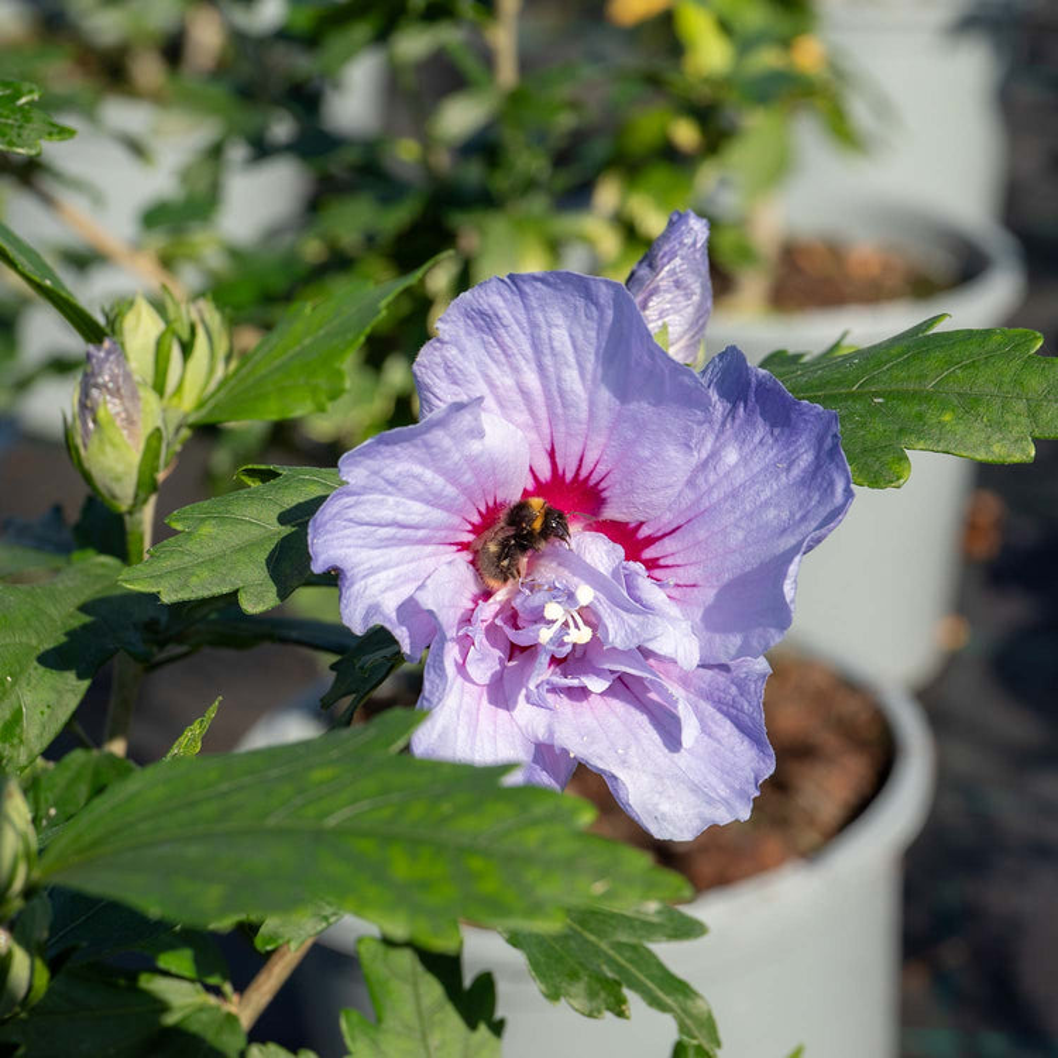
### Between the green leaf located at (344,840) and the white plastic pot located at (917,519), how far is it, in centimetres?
61.9 centimetres

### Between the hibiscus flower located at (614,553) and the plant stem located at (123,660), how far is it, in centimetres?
10.3 centimetres

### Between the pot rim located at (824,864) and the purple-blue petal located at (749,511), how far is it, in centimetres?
27.3 centimetres

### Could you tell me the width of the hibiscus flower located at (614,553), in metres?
0.082 metres

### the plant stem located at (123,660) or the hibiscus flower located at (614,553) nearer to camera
the hibiscus flower

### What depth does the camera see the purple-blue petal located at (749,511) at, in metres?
0.300 metres

